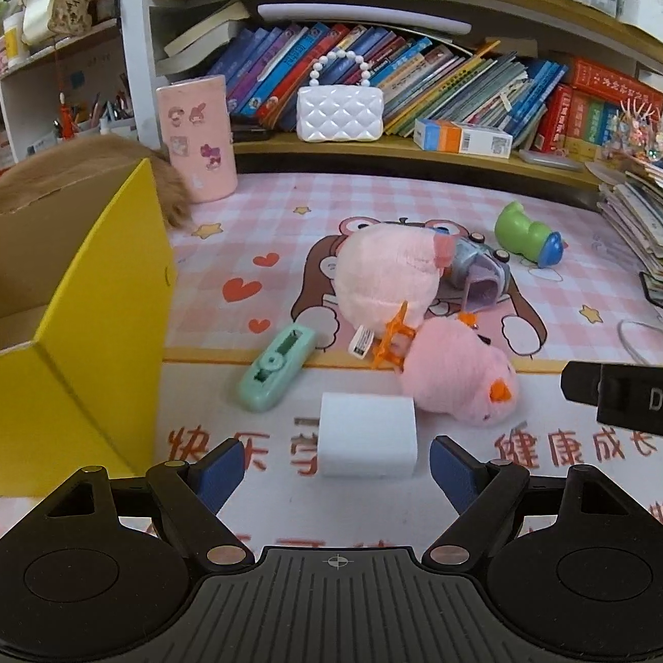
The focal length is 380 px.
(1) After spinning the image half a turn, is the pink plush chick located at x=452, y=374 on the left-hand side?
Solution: yes
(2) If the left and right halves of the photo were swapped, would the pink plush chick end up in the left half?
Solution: yes
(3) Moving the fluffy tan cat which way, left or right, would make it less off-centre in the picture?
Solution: right
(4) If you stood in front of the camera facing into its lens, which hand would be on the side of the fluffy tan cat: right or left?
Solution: right
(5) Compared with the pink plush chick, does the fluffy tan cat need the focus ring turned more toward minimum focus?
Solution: no
